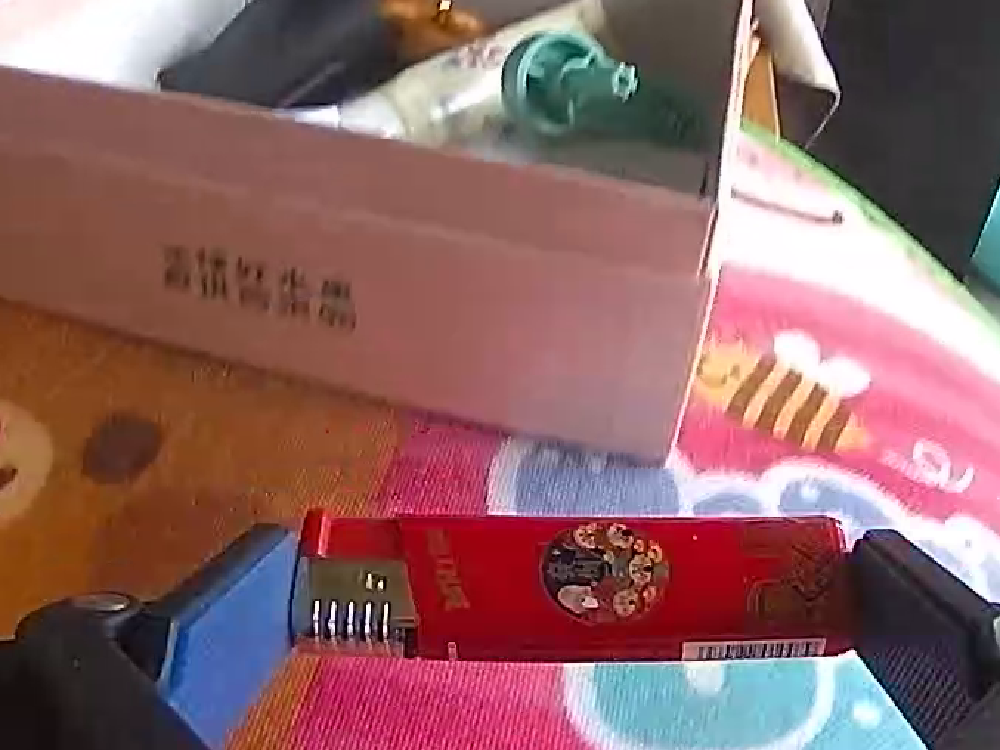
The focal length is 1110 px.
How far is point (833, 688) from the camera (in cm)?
20.7
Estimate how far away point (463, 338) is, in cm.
24.1
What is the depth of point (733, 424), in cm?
26.8
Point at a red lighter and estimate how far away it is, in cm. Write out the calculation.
Pixel: (395, 583)
Edges: (573, 661), (575, 516)
Apparent size = √((575 − 573)² + (661 − 516)²) = 145 px
Real size ≈ 1.9 cm
Depth = focal length × real size ÷ apparent size = 1110 × 1.9 ÷ 145 = 14.5 cm
